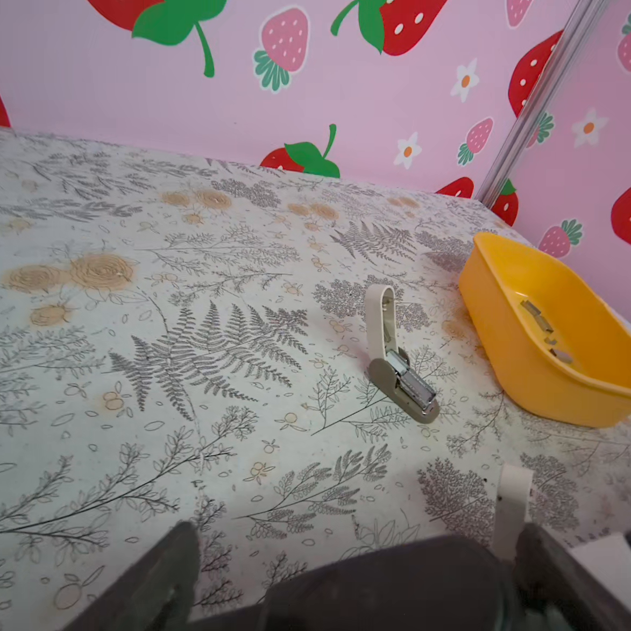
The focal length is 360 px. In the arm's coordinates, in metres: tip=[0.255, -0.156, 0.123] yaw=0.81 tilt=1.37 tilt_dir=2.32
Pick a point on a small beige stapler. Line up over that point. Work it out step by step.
Small beige stapler: pixel (397, 366)
Where the gripper would land: below the image
Error right in the image ≈ 0.064 m
Error up in the image ≈ 0.175 m
Image right, in the arm's axes = (cos(yaw), sin(yaw)) = (cos(0.81), sin(0.81)) = (0.689, 0.724)
Image up, in the arm's axes = (-sin(yaw), cos(yaw)) = (-0.724, 0.689)
Move = error right × image right + error up × image up = 0.064 × (0.689, 0.724) + 0.175 × (-0.724, 0.689) = (-0.083, 0.167) m
Target = tip + move = (0.255, -0.156) + (-0.083, 0.167) = (0.172, 0.011) m
Distance to move = √((-0.083)² + 0.167²) = 0.186 m
Lined up already (within 0.02 m)? 0.186 ≥ 0.02, so no
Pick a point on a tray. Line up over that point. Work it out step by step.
Tray: pixel (517, 355)
Where the gripper would land: below the image
Error right in the image ≈ 0.180 m
Error up in the image ≈ 0.207 m
Image right, in the arm's axes = (cos(yaw), sin(yaw)) = (cos(0.81), sin(0.81)) = (0.689, 0.724)
Image up, in the arm's axes = (-sin(yaw), cos(yaw)) = (-0.724, 0.689)
Move = error right × image right + error up × image up = 0.180 × (0.689, 0.724) + 0.207 × (-0.724, 0.689) = (-0.026, 0.273) m
Target = tip + move = (0.255, -0.156) + (-0.026, 0.273) = (0.229, 0.117) m
Distance to move = √((-0.026)² + 0.273²) = 0.274 m
Lined up already (within 0.02 m)? 0.274 ≥ 0.02, so no
